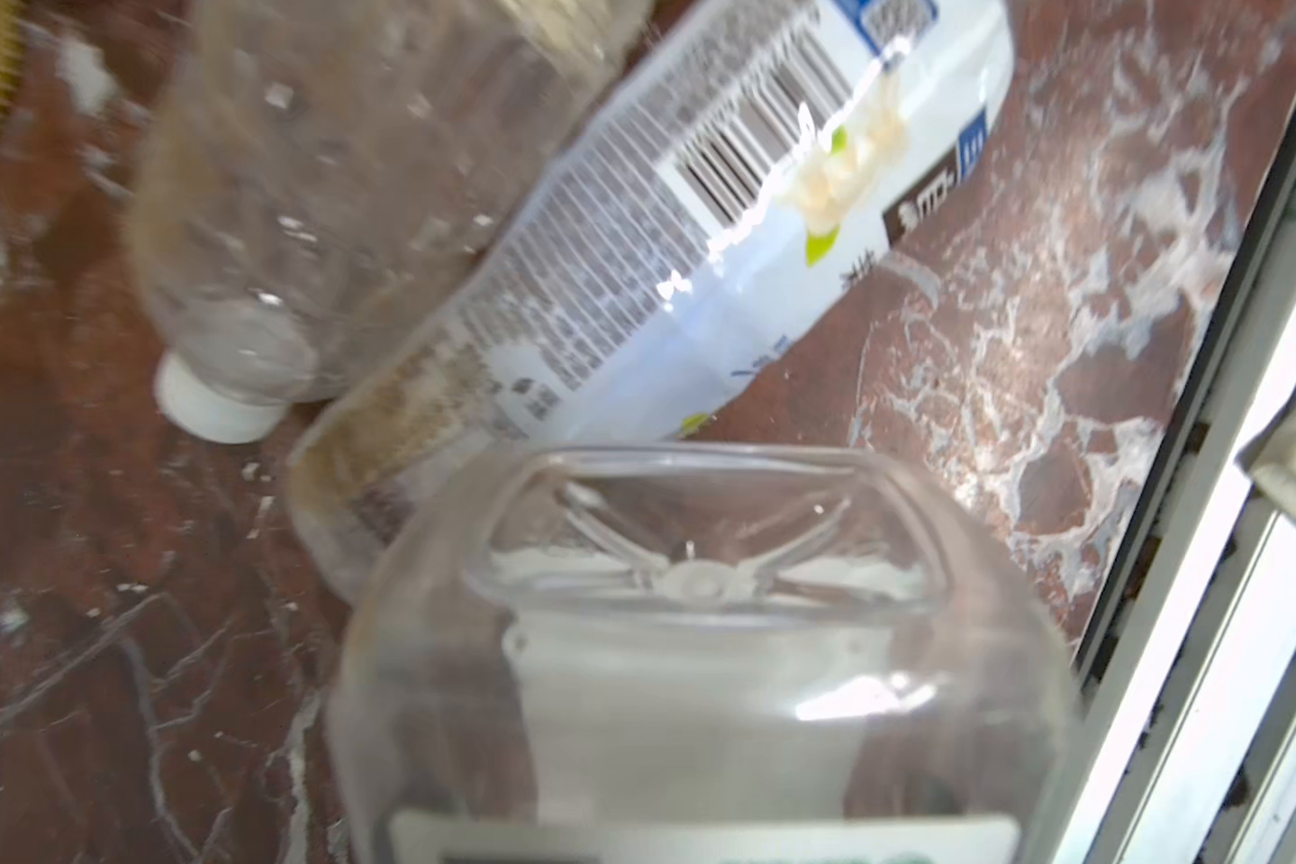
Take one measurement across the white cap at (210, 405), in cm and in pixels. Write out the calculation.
Actual size ≈ 3.1 cm
Opposite edges: (155, 379), (267, 432)
Size in the image = √((267 − 155)² + (432 − 379)²) = 124 px
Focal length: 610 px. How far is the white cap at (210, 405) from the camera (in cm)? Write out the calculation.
Distance from the camera = focal length × actual size / size in the image = 610 × 3.1 / 124 = 15.2 cm
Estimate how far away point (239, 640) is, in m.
0.204
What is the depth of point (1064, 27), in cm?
15.8
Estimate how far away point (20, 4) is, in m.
0.179
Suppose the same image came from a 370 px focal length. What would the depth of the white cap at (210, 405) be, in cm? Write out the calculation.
Distance from the camera = focal length × actual size / size in the image = 370 × 3.1 / 124 = 9.2 cm
